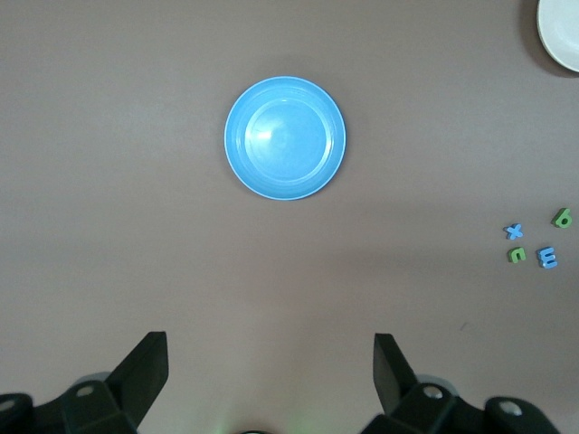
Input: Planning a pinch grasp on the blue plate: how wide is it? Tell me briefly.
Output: The blue plate: about 19.8 centimetres.
